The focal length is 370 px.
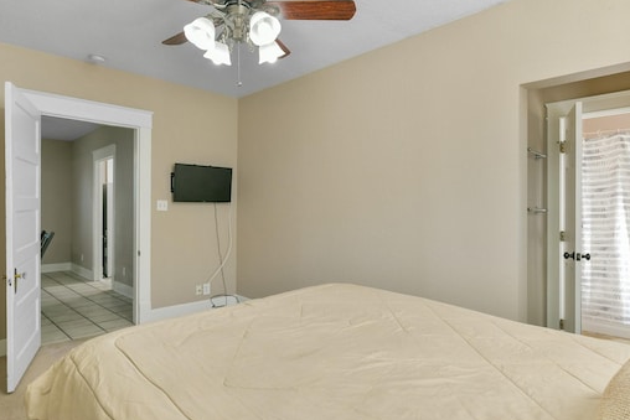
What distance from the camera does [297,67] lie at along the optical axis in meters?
3.42

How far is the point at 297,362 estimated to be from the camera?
125 cm

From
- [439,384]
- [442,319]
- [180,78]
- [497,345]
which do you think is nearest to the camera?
[439,384]

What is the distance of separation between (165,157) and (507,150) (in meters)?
3.18

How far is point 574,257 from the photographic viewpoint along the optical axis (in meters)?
2.82

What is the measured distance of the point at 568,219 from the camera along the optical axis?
2.90 meters

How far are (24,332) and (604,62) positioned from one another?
4.07 meters

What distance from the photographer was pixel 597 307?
3.67 meters

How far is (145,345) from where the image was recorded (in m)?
1.37

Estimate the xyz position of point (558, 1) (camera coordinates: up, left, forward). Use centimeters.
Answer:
(118, -138, 215)

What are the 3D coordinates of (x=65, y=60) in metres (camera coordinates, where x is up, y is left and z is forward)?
(1.33, 2.21, 3.21)

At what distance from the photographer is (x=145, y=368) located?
1.18 meters

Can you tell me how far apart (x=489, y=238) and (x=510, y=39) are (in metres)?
1.25

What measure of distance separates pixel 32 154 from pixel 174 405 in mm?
2887

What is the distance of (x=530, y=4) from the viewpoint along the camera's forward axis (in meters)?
2.25

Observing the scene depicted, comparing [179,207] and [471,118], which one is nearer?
[471,118]

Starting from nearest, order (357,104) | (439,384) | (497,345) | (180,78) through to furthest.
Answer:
(439,384)
(497,345)
(357,104)
(180,78)

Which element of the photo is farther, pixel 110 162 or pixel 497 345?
pixel 110 162

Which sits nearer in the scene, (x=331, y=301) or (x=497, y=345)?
(x=497, y=345)

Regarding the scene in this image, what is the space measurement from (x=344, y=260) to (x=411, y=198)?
843 millimetres

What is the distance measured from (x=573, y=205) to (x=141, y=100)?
392 centimetres

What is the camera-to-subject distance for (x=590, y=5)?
2.05 meters

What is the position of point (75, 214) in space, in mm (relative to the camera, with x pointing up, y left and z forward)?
(-93, 4566, 6941)
